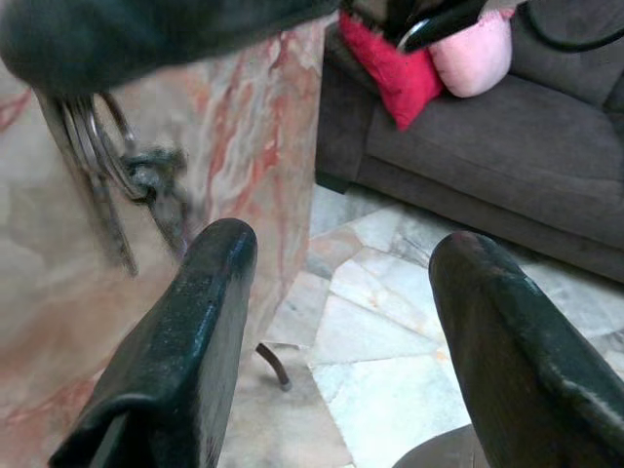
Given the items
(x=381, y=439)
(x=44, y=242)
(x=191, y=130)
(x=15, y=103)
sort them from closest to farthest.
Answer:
(x=15, y=103) < (x=44, y=242) < (x=191, y=130) < (x=381, y=439)

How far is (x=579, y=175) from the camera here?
1.005 metres

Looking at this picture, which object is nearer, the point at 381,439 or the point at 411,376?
the point at 381,439

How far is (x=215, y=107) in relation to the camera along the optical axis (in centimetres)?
35.3

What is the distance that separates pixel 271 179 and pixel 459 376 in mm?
460

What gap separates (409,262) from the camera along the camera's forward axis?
120.0cm

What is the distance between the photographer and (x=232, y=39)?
0.079 metres

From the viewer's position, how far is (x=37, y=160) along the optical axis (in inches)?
8.26

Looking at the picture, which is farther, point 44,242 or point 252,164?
point 252,164

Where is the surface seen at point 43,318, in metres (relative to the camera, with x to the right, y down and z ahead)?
(-0.167, 0.055, 0.245)

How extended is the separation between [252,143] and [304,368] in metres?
0.643

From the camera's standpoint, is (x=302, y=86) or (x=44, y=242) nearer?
(x=44, y=242)

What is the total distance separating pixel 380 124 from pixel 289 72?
683 mm

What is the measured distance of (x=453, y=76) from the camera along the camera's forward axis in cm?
102.3

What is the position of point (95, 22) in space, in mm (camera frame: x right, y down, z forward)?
(-39, -37, 71)

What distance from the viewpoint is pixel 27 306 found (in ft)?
0.759

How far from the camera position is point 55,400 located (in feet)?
0.903

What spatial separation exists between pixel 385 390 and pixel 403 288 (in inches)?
12.31

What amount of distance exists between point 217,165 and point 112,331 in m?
0.176

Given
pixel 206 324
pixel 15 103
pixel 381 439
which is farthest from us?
pixel 381 439

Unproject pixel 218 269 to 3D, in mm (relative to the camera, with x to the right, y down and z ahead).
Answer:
(-18, 8, 77)

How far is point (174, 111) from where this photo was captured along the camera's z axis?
0.301 metres
